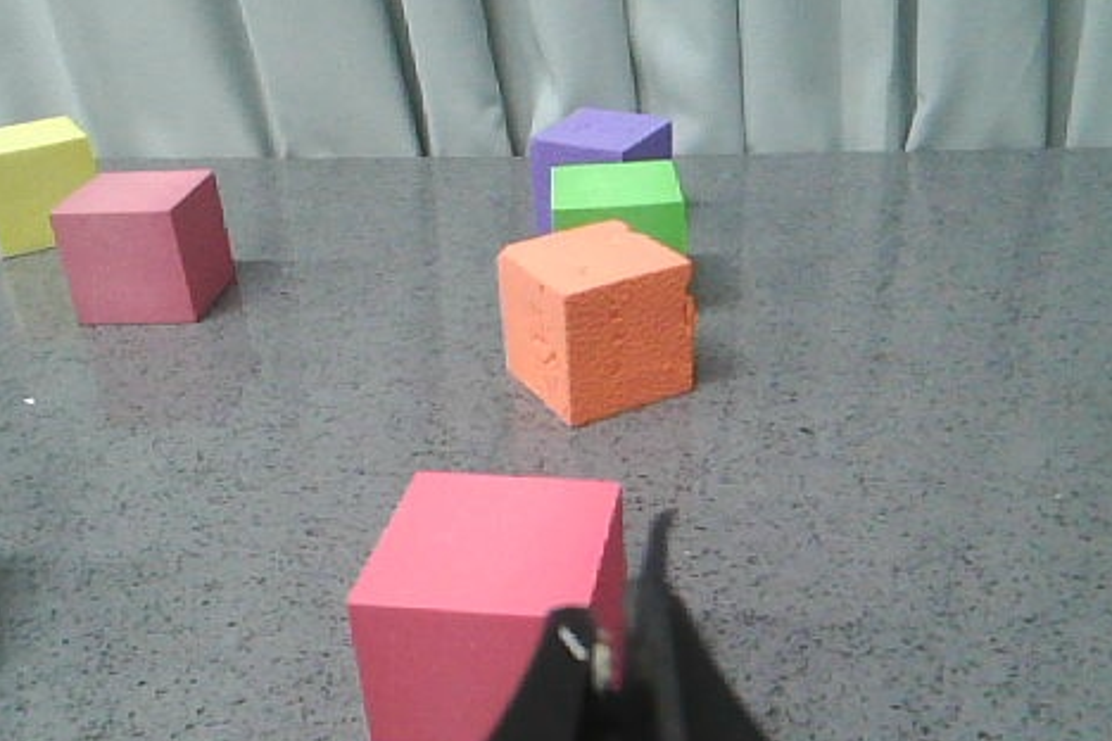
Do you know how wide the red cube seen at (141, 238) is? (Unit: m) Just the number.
0.082
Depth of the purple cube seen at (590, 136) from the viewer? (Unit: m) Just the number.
0.635
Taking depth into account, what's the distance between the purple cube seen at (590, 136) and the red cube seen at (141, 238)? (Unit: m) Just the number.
0.235
